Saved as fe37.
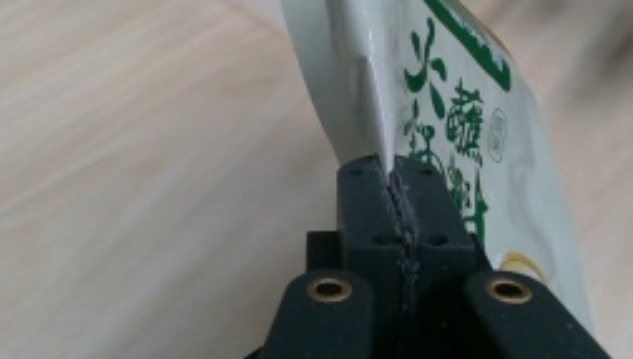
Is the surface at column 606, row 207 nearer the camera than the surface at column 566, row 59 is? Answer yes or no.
yes
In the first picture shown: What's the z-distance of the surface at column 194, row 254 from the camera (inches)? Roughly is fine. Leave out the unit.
9
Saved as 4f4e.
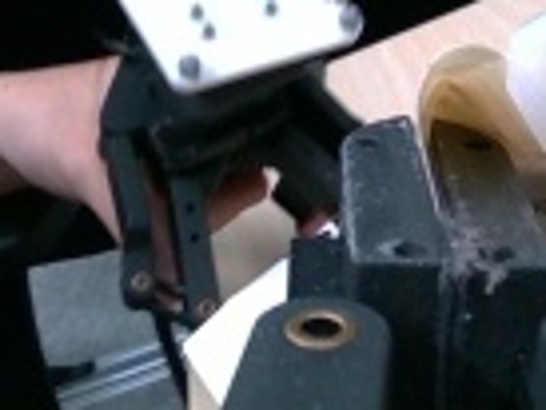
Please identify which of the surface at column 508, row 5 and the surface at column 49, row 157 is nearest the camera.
surface at column 49, row 157
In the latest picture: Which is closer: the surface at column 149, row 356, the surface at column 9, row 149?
surface at column 9, row 149
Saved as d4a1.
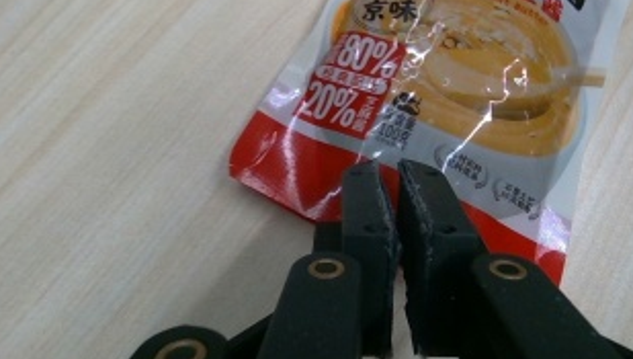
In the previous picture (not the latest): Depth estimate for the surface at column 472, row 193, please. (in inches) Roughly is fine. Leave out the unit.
4
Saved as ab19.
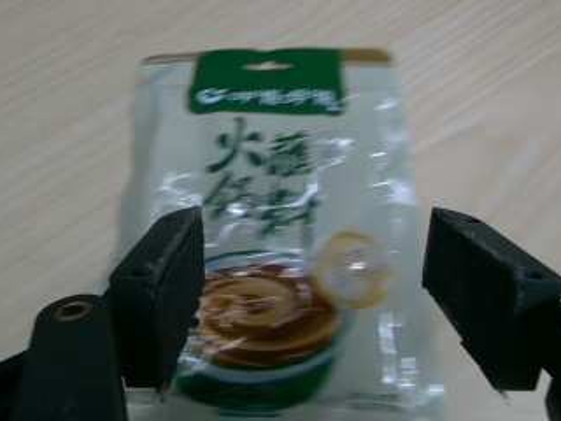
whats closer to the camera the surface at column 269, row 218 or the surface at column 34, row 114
surface at column 269, row 218
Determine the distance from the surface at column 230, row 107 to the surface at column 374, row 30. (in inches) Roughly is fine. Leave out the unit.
4
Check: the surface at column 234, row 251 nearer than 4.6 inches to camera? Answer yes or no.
no
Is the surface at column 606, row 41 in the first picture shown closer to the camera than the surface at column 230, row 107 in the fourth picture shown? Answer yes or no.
no
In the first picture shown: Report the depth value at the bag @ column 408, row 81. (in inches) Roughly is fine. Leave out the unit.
5
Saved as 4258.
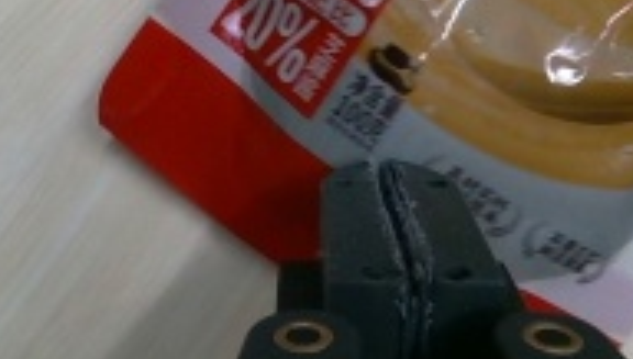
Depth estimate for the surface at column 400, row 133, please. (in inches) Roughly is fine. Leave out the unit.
4
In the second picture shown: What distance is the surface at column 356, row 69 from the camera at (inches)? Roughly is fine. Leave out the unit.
21
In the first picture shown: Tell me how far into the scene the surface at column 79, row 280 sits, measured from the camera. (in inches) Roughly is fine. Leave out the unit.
8
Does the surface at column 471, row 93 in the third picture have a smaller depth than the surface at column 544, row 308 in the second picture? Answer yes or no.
no
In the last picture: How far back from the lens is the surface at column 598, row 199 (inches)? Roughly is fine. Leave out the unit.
5
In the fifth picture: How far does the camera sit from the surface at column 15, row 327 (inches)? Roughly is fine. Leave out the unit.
4
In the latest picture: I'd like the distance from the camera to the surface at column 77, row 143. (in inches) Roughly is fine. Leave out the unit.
5
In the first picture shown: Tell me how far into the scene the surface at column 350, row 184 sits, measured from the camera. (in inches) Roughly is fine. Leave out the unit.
4
